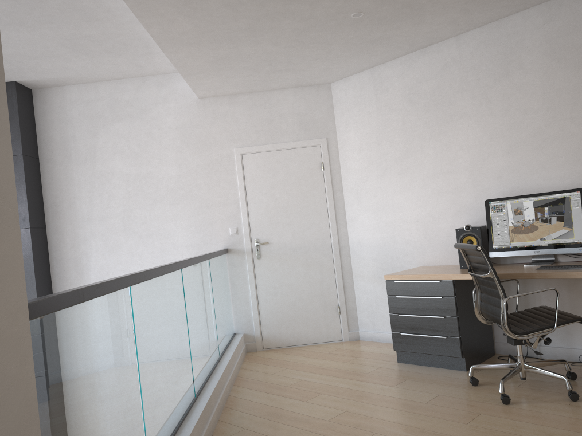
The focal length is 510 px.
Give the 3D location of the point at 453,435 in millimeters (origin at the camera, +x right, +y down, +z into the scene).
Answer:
(890, 1191, 2775)

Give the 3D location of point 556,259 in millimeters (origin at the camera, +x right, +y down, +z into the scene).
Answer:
(2019, 314, 3864)

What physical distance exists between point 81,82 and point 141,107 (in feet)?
2.20

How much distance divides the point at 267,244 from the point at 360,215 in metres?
1.02

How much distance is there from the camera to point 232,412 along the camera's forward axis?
3529 millimetres

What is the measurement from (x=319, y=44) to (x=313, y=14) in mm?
607

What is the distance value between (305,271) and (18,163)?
308cm

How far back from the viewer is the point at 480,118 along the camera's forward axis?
4.22 metres

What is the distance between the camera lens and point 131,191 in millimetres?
5352

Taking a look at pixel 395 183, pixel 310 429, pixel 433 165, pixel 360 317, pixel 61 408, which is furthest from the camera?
pixel 360 317

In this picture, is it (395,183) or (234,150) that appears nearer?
(395,183)

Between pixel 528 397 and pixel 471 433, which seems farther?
pixel 528 397

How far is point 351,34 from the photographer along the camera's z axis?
4008mm

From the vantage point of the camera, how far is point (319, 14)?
3.56m

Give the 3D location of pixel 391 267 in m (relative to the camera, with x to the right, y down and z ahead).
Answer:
(0.98, 0.48, 4.94)

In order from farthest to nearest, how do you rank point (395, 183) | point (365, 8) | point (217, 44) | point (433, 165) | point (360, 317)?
point (360, 317)
point (395, 183)
point (433, 165)
point (217, 44)
point (365, 8)

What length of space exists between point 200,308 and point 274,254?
1.65 meters

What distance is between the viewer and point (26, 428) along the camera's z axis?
1204 mm

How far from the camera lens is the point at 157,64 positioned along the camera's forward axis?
506 cm

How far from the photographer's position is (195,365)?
338 centimetres

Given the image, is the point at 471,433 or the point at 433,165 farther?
the point at 433,165

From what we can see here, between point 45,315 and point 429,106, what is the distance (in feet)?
12.6

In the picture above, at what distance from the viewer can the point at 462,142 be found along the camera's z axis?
434 cm
